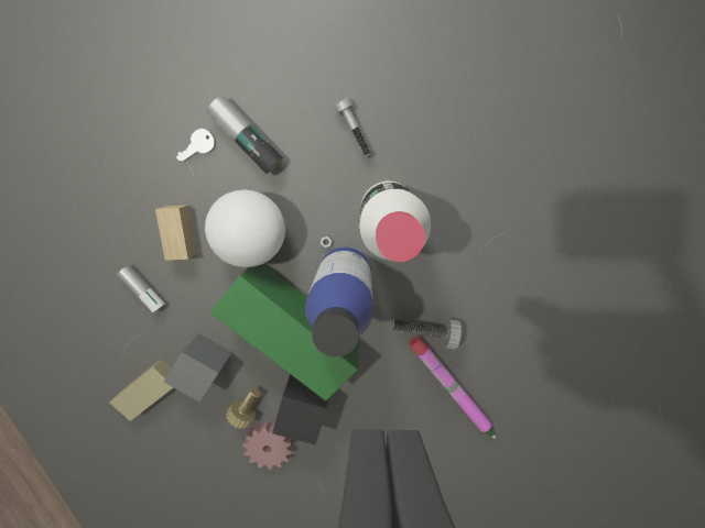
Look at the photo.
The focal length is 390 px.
closest to cam between the block at (x=282, y=329) and the bottle at (x=397, y=226)?
Answer:
the bottle
how far away is the ball at (x=245, y=228) from the camera in this shot
Report lengths in centimeters.
Answer:
30.3 cm
what is distance of the bolt at (x=444, y=331) to the camera
Report lengths in centimeters.
Answer:
37.3 cm
Can you estimate how far the bolt at (x=444, y=331) is from the block at (x=282, y=329)? Report lengths in centimeters.
Answer:
15.5 cm
does the battery at (x=243, y=134) exceed 20 cm in distance from the camera
Answer:
yes
